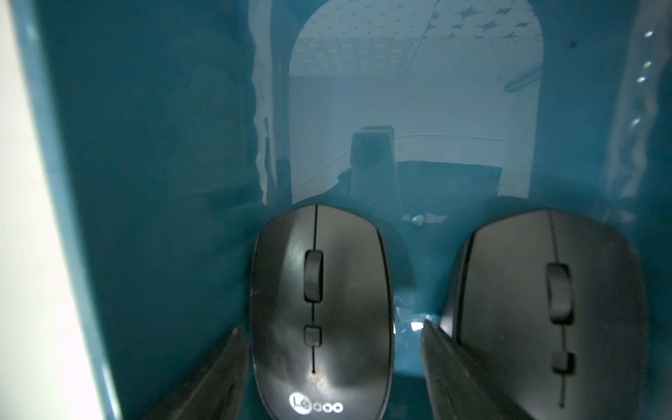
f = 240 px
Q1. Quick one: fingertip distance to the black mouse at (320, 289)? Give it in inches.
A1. 1.0in

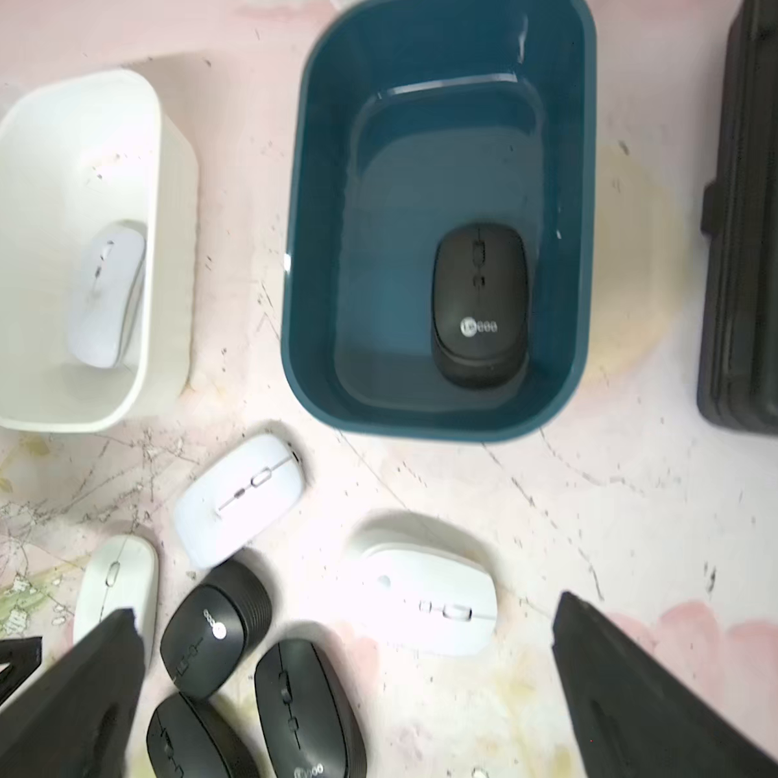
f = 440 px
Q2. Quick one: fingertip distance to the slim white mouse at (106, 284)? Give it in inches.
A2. 13.3in

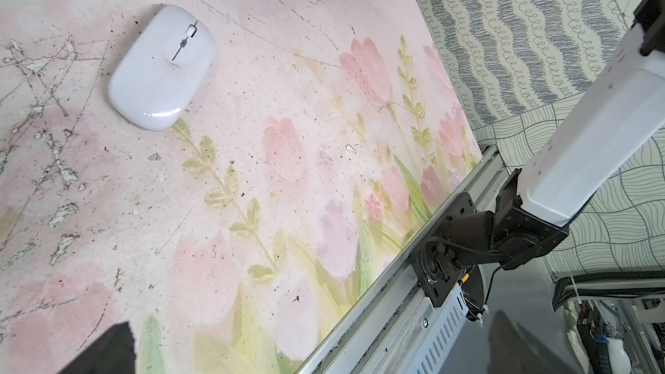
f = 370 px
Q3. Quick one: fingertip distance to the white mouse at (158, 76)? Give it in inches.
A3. 9.5in

